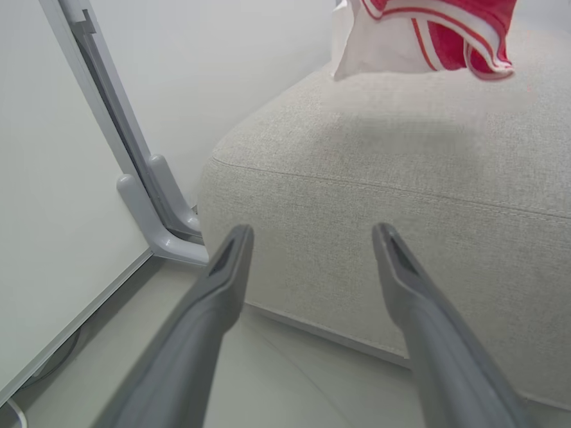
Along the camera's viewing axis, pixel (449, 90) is 36.3 centimetres out.
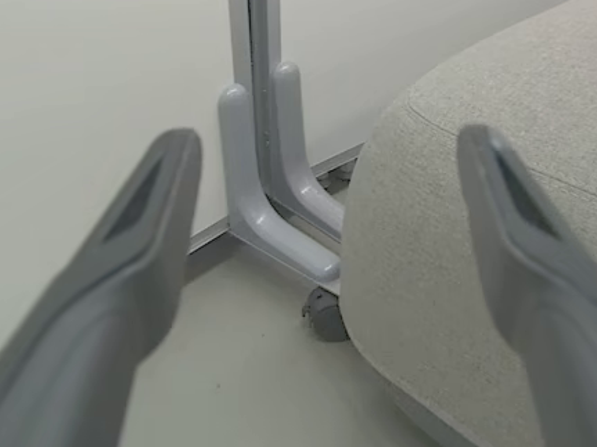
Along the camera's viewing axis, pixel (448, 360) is 49.7 centimetres out.
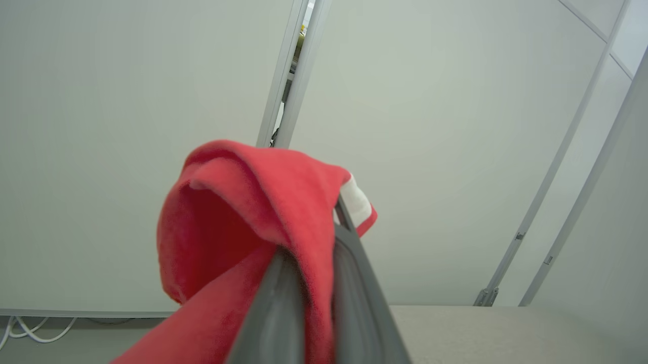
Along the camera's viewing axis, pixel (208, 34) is 47.9 centimetres out.
